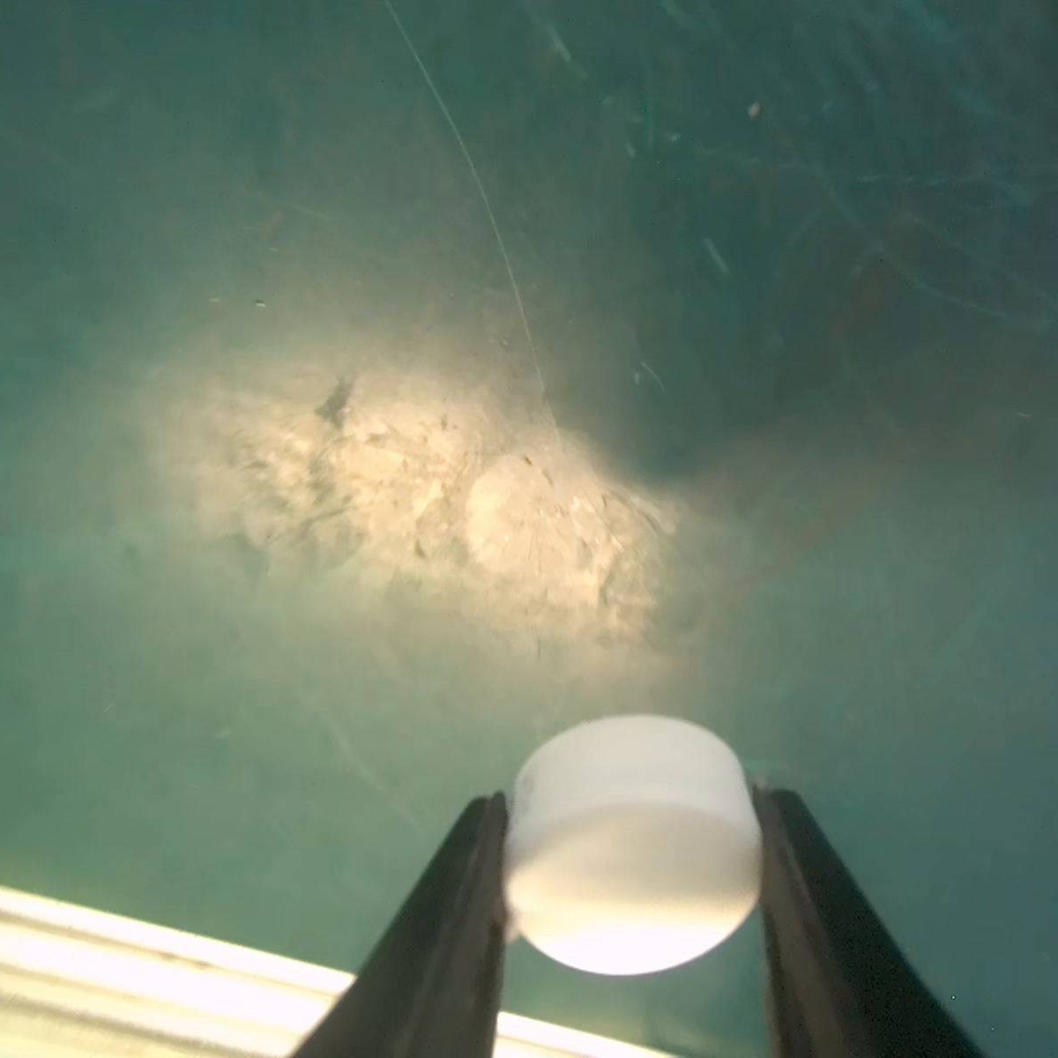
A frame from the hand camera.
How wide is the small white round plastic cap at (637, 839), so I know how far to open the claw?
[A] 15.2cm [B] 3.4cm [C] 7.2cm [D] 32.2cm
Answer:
[B] 3.4cm
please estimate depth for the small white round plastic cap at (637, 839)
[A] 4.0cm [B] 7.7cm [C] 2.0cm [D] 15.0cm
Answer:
[B] 7.7cm
